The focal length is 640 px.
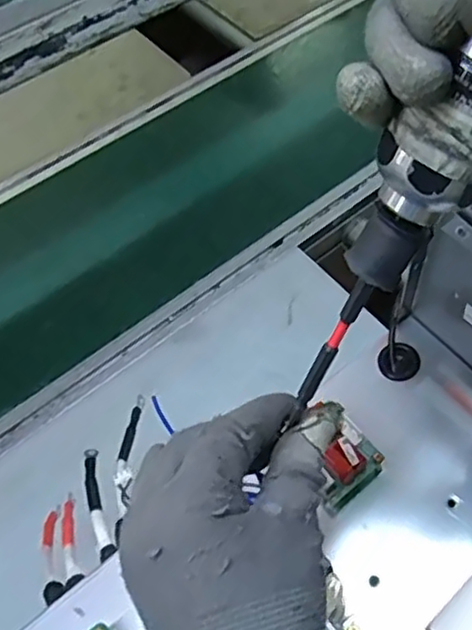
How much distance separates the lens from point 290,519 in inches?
9.99

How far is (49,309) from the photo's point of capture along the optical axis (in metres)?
0.83

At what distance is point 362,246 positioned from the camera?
0.734 ft

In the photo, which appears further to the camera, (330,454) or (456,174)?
(330,454)

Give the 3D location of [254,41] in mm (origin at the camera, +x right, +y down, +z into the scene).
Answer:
(39, -460, 1076)

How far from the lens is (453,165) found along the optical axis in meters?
0.19

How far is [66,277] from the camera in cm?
89.9

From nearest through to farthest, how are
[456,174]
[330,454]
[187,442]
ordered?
[456,174] → [187,442] → [330,454]

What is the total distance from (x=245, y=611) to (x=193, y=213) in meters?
0.75

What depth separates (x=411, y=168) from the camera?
0.637 feet

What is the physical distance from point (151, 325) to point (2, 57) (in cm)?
37.1

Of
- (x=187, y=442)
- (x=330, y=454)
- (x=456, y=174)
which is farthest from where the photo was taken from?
(x=330, y=454)

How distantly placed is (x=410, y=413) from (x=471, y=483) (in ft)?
0.21

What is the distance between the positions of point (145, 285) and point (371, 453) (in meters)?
0.54

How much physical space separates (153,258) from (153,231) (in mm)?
46

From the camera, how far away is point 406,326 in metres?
0.47

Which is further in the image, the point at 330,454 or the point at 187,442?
the point at 330,454

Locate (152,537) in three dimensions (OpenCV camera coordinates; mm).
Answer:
(-27, 79, 243)

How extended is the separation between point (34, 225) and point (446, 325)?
0.65 metres

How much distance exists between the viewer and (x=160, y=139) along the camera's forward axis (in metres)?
1.00

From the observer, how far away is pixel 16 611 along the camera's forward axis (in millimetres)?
693

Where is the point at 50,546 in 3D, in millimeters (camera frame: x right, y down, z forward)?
(-143, 187, 572)
